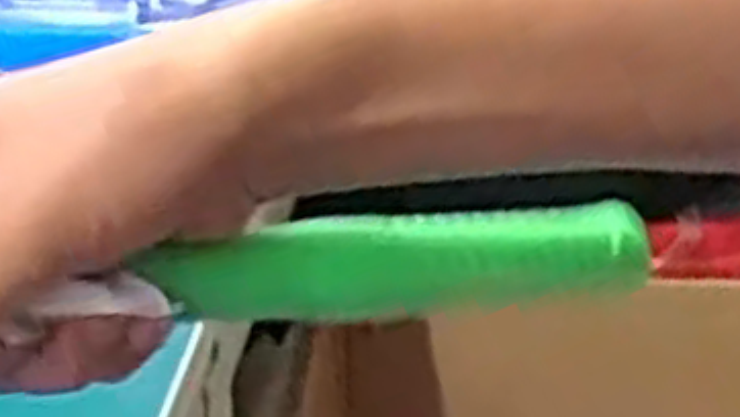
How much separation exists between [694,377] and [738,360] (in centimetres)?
4.2

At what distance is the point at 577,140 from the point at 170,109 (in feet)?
0.414

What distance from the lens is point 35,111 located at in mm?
331

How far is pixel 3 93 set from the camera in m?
0.333

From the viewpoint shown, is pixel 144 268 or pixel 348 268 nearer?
pixel 144 268

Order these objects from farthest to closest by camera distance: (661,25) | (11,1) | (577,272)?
(11,1) > (577,272) > (661,25)

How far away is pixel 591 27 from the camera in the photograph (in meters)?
0.391

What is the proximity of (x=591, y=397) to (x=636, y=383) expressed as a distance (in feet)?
0.143

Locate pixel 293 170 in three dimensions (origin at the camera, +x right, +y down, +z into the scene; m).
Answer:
(-0.019, -0.010, 0.364)

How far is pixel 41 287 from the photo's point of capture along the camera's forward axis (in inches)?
12.94

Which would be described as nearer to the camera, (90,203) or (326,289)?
(90,203)

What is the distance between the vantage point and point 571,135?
15.93 inches

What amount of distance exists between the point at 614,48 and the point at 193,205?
125 millimetres

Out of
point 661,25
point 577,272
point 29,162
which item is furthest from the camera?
point 577,272

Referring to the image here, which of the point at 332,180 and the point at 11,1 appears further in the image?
the point at 11,1

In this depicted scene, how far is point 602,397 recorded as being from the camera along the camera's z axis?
1318mm

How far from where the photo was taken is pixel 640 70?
1.301 ft

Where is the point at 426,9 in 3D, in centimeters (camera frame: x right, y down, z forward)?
(1.4, -5.1, 37.2)

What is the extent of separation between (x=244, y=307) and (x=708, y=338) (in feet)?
3.184

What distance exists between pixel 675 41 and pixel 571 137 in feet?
0.123

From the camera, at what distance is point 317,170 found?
370 mm

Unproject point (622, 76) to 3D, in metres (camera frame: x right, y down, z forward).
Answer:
(0.067, -0.035, 0.395)

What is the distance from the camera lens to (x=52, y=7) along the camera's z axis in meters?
0.883
